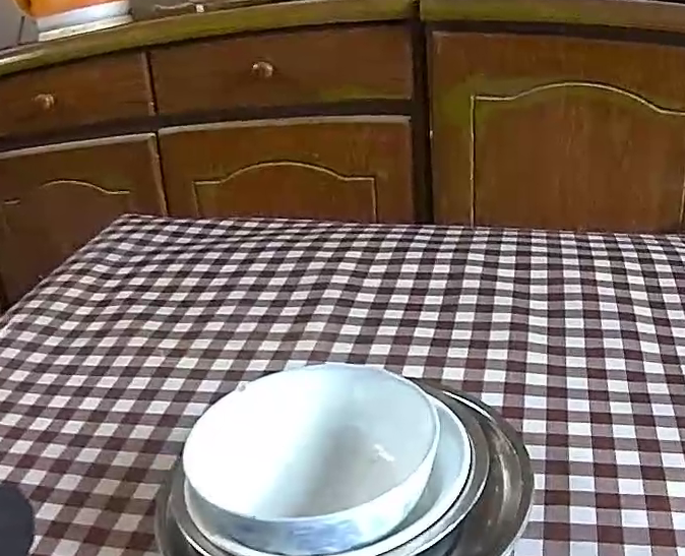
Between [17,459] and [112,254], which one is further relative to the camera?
[112,254]

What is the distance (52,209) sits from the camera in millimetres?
1157

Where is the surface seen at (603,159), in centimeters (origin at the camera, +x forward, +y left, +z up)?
(88.2, -31.2, 15.5)

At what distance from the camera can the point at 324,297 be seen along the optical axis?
68.5 cm

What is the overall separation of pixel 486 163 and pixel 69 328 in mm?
534

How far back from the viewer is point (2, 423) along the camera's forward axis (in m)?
0.549

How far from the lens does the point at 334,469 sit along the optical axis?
0.392m

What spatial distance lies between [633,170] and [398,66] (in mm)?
315

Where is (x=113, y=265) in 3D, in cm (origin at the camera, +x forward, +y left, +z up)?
(80.8, 25.1, 2.1)

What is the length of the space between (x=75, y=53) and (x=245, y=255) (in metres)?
0.495

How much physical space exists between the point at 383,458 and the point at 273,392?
0.258ft

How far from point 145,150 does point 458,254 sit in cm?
54.2

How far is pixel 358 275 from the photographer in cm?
72.1

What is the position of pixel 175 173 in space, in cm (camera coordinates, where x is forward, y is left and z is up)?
(107.6, 24.1, 15.7)

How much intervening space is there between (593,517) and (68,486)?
0.342m

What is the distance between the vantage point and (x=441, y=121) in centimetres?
93.1

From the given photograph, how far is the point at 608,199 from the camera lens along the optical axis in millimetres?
897

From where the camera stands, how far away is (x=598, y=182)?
893 millimetres

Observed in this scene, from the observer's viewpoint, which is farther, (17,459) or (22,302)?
(22,302)

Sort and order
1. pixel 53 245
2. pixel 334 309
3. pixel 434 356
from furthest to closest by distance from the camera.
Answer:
pixel 53 245, pixel 334 309, pixel 434 356

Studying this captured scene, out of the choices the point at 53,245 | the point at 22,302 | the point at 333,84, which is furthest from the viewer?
the point at 53,245

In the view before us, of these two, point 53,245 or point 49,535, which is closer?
point 49,535

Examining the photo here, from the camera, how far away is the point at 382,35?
92.0 cm
